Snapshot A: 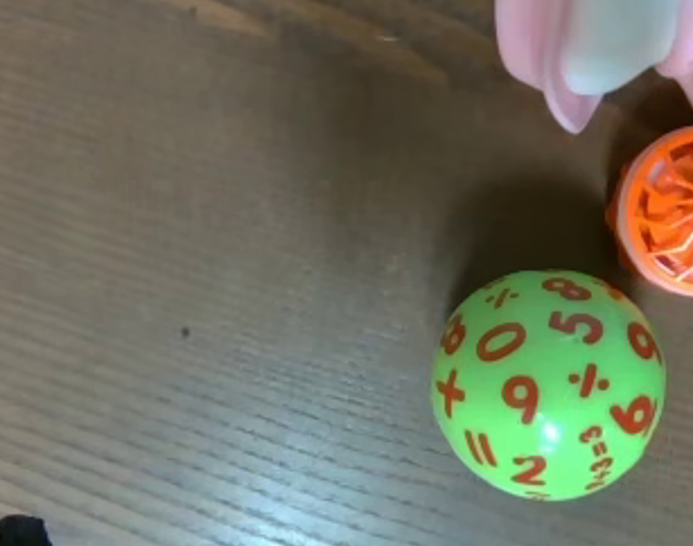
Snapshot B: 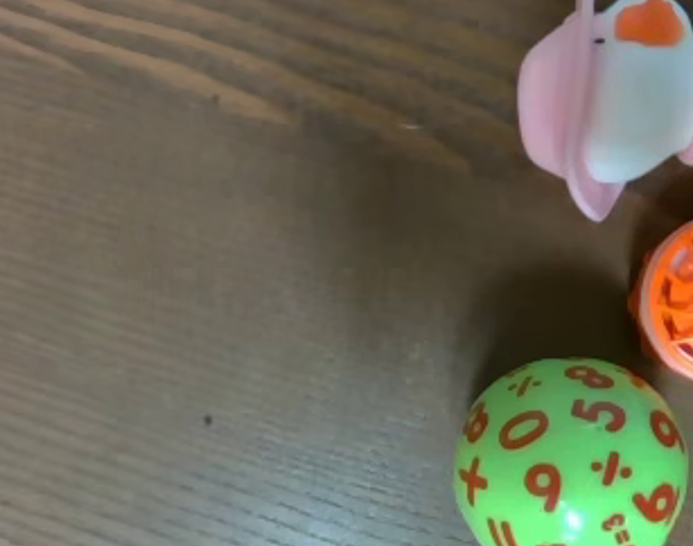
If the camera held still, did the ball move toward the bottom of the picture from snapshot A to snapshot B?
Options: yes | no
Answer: yes
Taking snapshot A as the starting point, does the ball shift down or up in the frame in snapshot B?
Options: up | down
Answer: down
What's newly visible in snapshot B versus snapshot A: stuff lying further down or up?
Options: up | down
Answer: up
